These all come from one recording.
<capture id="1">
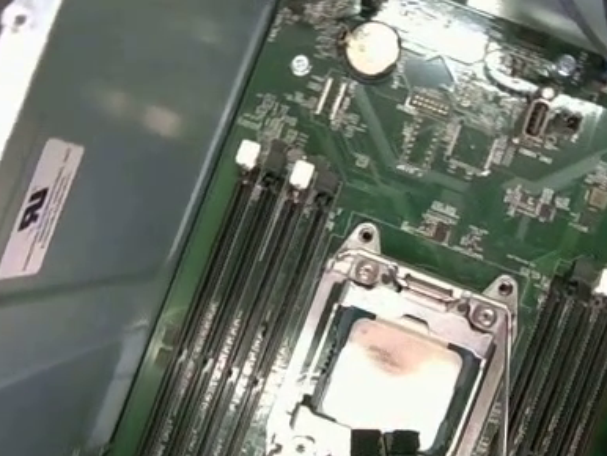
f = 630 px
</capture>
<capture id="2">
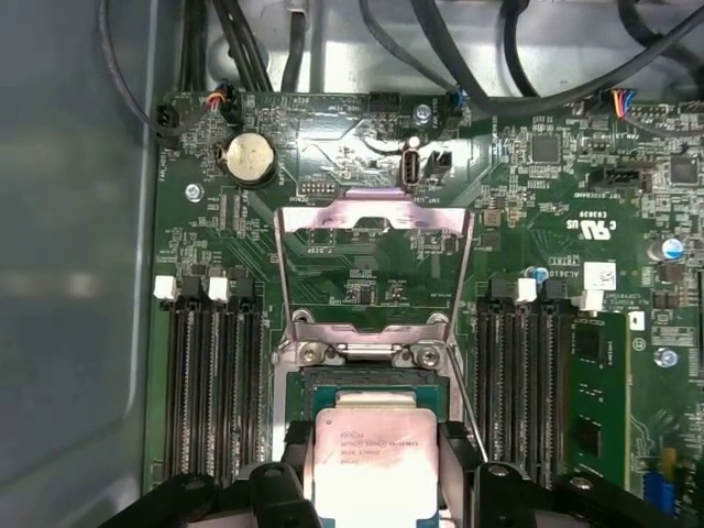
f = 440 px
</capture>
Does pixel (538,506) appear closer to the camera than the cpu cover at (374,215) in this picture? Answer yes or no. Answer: yes
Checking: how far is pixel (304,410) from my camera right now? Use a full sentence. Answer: Measured from the camera, pixel (304,410) is 6.3 inches away.
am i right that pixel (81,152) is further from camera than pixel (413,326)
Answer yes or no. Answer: no
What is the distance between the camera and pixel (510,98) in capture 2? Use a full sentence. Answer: Relative to the camera, pixel (510,98) in capture 2 sits at a depth of 7.3 inches.
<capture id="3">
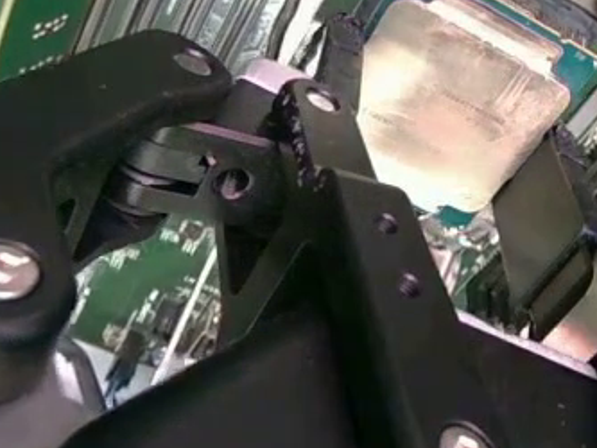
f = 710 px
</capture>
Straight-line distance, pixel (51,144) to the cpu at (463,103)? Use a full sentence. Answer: From pixel (51,144) to the cpu at (463,103) it is 3.3 inches.
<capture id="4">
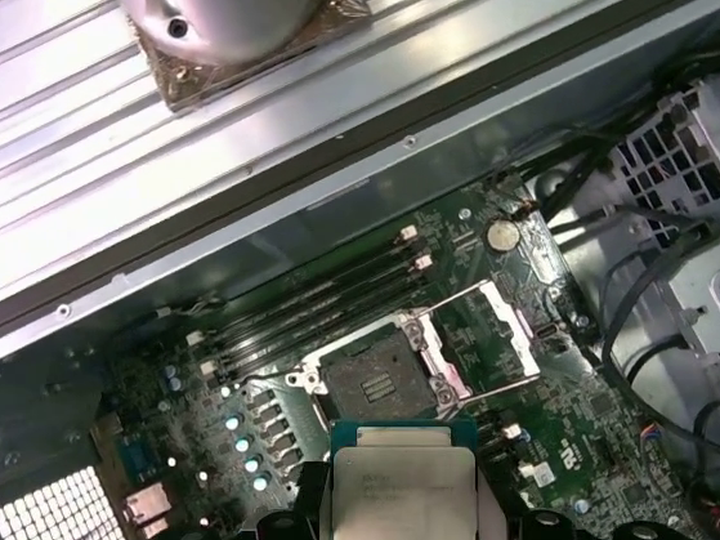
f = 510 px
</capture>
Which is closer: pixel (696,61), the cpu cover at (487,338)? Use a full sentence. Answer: Of pixel (696,61) and the cpu cover at (487,338), the shallower in depth is pixel (696,61).
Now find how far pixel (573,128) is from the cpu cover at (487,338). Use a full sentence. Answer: The distance of the cpu cover at (487,338) from pixel (573,128) is about 5.4 inches.
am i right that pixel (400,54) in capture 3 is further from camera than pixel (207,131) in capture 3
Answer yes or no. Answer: yes
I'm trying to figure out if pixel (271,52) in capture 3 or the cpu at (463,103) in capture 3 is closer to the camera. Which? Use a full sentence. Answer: Looking at pixel (271,52) in capture 3 and the cpu at (463,103) in capture 3, the camera sits closer to the cpu at (463,103) in capture 3.
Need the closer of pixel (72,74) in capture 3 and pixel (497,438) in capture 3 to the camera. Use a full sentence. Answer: Checking pixel (72,74) in capture 3 against pixel (497,438) in capture 3, the one with less depth is pixel (497,438) in capture 3.
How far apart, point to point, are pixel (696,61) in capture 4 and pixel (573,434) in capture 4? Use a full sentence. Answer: Pixel (696,61) in capture 4 and pixel (573,434) in capture 4 sit about 8.7 inches from each other.
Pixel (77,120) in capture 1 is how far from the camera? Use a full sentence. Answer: The camera is separated from pixel (77,120) in capture 1 by 5.2 inches.
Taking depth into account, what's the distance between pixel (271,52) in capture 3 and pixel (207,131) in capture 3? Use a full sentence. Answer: In the real scene, pixel (271,52) in capture 3 and pixel (207,131) in capture 3 are separated by 2.7 inches, point to point.
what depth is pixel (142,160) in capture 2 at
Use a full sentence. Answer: Pixel (142,160) in capture 2 lies at roughly 6.9 inches from the camera.
